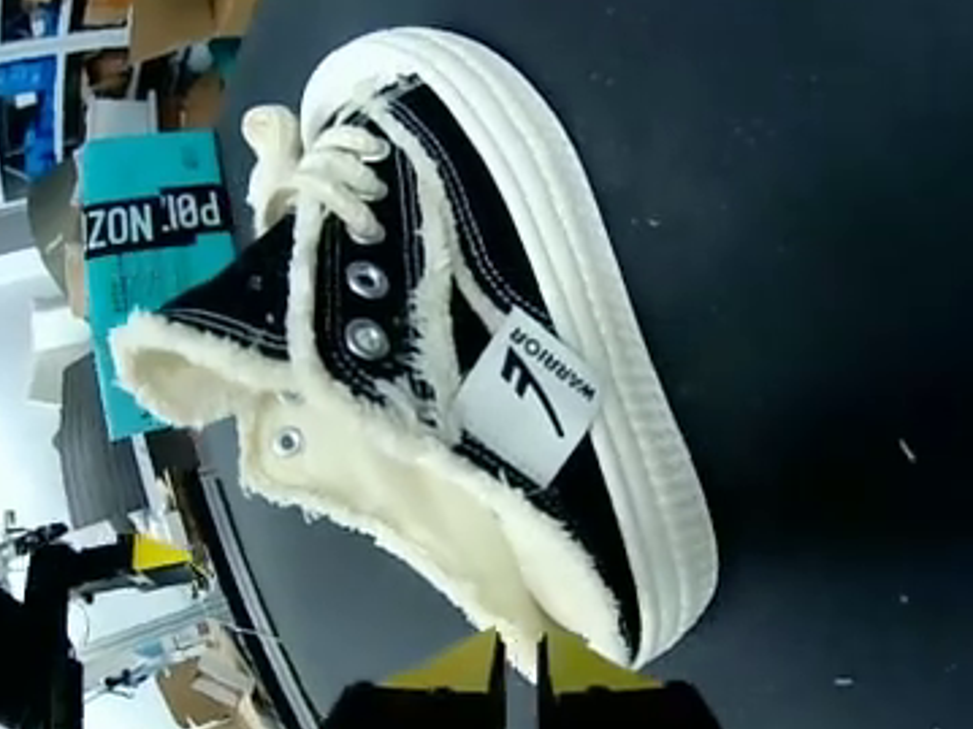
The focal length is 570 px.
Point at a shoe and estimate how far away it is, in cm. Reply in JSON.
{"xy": [445, 372], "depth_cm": 14.1}
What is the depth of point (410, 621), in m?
0.35
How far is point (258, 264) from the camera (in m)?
0.14
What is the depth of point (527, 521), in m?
0.14
